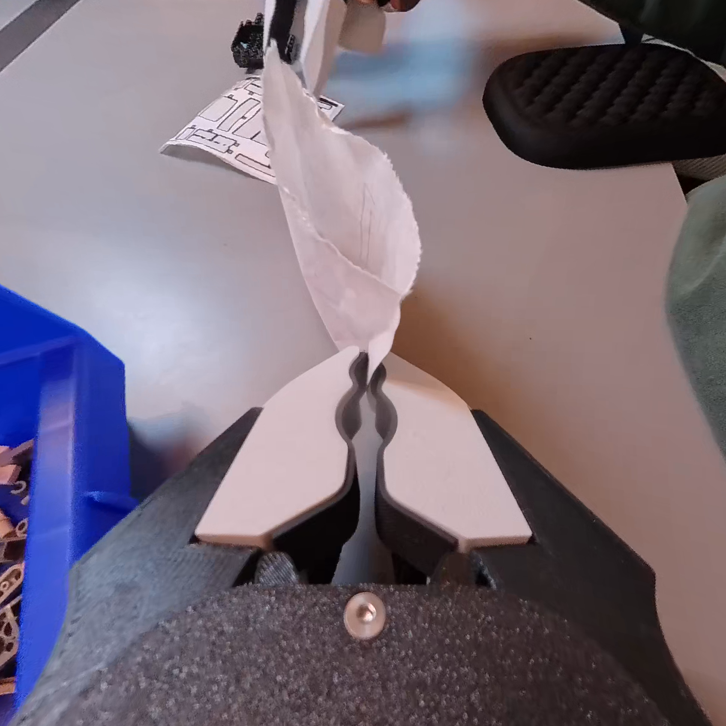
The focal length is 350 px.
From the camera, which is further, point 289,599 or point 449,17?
point 449,17

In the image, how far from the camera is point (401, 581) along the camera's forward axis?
0.132m

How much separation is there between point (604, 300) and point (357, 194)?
0.158 meters

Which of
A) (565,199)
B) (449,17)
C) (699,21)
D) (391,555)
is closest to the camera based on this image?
(391,555)

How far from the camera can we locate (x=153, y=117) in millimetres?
295

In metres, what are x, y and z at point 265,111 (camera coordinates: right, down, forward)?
(-0.031, -0.081, 0.117)

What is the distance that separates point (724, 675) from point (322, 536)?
0.534 feet

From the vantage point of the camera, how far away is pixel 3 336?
121 mm

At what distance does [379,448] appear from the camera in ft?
0.526

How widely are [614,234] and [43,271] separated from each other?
0.352 metres

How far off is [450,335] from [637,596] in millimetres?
143

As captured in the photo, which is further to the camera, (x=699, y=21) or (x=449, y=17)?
(x=449, y=17)

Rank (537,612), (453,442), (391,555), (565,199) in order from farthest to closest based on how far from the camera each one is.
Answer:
(565,199) → (391,555) → (453,442) → (537,612)

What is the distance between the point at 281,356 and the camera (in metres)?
0.183

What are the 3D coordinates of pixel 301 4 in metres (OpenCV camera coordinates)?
(-0.046, -0.275, 0.282)

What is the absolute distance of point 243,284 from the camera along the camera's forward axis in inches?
8.18

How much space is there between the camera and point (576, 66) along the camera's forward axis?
0.274 m

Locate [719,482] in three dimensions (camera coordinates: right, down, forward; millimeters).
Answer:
(157, 53, 144)

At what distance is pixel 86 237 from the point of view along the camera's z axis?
23.0 centimetres

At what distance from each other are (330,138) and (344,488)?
0.356 feet

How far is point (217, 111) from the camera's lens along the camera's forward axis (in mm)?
283

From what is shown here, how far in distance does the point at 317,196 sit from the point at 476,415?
0.091 m

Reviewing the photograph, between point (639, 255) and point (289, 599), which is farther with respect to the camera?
point (639, 255)
